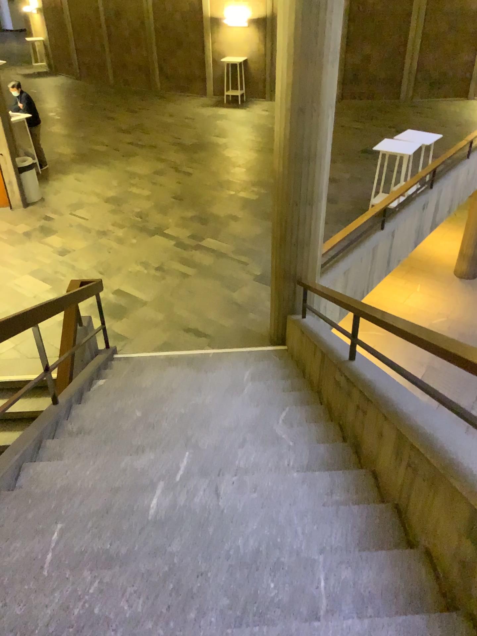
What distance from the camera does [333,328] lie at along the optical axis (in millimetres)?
4215

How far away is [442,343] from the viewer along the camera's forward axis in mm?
2098

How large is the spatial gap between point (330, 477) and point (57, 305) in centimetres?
206

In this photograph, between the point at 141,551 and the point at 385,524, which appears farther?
the point at 385,524

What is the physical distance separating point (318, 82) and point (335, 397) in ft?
8.82

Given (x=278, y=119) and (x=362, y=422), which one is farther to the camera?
(x=278, y=119)

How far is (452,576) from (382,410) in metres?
0.91

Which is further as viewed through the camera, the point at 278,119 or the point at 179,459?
the point at 278,119

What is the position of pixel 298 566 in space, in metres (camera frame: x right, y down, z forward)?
(0.24, 1.00, 2.06)

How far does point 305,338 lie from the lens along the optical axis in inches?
178

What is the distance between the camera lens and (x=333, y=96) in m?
4.61

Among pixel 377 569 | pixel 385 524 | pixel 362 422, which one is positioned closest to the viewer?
pixel 377 569

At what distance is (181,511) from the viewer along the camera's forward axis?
2.48 metres

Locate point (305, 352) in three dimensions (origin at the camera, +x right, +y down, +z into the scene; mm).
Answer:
(586, 358, 4531)

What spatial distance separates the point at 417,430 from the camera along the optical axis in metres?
2.19

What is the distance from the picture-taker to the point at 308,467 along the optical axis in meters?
2.95

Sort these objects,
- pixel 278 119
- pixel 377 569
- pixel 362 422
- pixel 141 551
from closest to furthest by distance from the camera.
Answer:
pixel 377 569
pixel 141 551
pixel 362 422
pixel 278 119

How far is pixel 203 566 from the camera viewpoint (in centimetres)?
207

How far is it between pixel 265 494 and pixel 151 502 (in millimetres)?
567

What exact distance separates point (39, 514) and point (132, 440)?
3.10ft

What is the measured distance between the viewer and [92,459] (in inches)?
123

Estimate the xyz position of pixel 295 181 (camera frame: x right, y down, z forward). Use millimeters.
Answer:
(537, -1197, 4863)

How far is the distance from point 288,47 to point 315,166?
1012 millimetres
